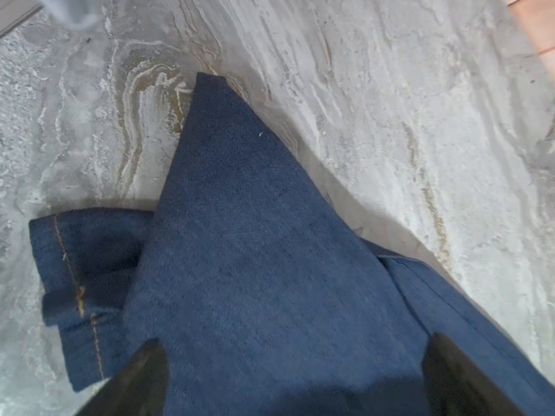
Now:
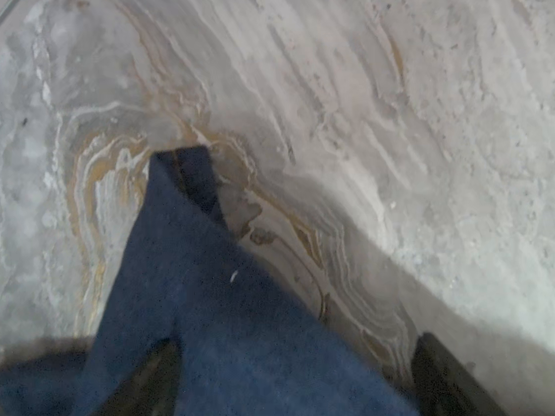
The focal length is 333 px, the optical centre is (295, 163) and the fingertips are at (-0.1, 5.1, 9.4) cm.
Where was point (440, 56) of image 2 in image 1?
[349, 55]
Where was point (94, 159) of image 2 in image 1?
[140, 75]
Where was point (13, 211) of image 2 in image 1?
[71, 102]
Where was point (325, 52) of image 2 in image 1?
[291, 39]
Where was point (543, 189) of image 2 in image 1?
[395, 134]
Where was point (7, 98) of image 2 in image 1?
[76, 21]
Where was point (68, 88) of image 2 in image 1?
[124, 24]
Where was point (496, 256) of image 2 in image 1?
[374, 168]
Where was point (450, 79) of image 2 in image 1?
[354, 68]
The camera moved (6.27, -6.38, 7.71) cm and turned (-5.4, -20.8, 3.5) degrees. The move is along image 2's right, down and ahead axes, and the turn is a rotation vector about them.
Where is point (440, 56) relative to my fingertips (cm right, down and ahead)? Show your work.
Match in image 1: (349, 55)
Lens distortion: small, but non-square pixels can throw off triangulation
Depth by eye: about 14.2 cm
Right of the camera: about 6.2 cm
Down from the camera: about -4.3 cm
Offset = (right, down, depth) - fingertips = (6.2, -4.3, 14.2) - (-0.1, 5.1, 9.4) = (6.3, -9.4, 4.8) cm
Is that point where the fingertips would close? no
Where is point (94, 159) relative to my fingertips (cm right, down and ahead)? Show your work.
Match in image 1: (140, 75)
Lens distortion: small
Without the rotation = (140, 75) rotated by (5.4, 20.8, -3.5) degrees = (263, 56)
Parallax in x = 263 - 94 = 169 px
Pixels from centre = 263 - 295 = -32 px
Depth = (focal length * move right - pixels from centre * move ahead) / parallax = (333 * 6.27 - (-32) * 7.71) / 169 = (2087.91 - (-246.72)) / 169 = 2334.63 / 169 = 13.8 cm
Right of the camera = (x - centre x) * depth / focal length = (94 - 295) * 13.8 / 333 = -8.3 cm
Down from the camera = (y - centre y) * depth / focal length = (159 - 163) * 13.8 / 333 = -0.2 cm
Offset = (right, down, depth) - fingertips = (-8.3, -0.2, 13.8) - (-0.1, 5.1, 9.4) = (-8.2, -5.3, 4.4) cm
Is that point where the fingertips would close? no
